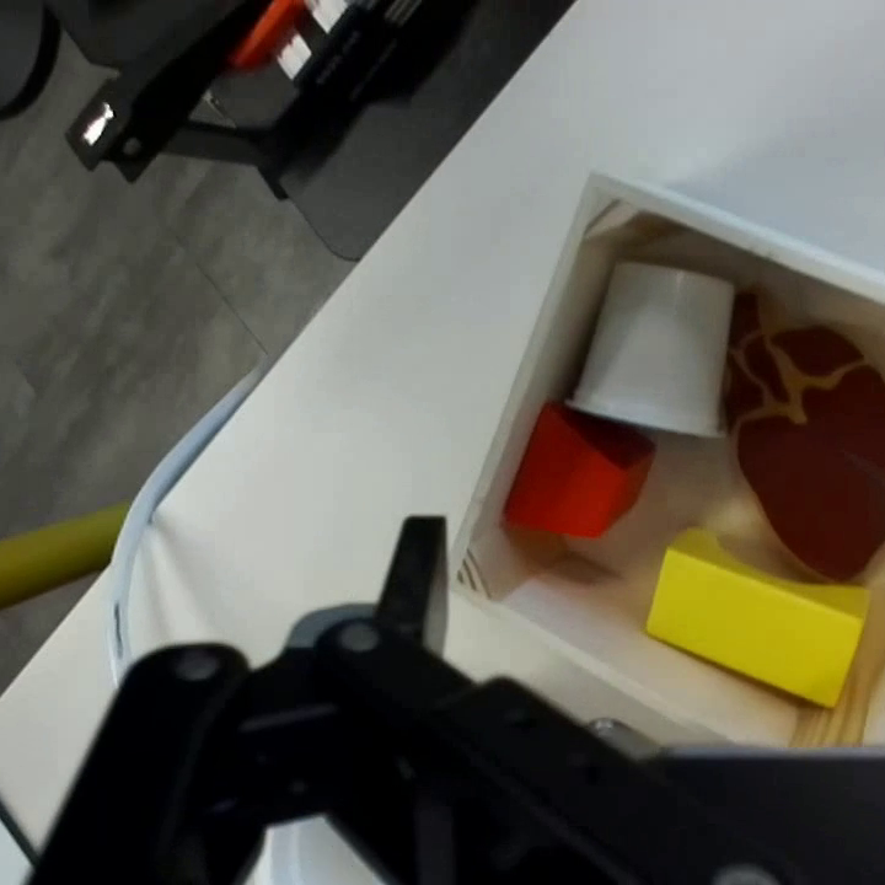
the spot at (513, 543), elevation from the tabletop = 4.1 cm
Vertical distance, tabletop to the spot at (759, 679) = 3.2 cm
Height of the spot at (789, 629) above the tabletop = 3.2 cm
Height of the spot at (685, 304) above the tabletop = 3.8 cm
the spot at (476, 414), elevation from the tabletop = 0.0 cm
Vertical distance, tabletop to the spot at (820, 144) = 0.0 cm
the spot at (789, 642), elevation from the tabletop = 3.2 cm
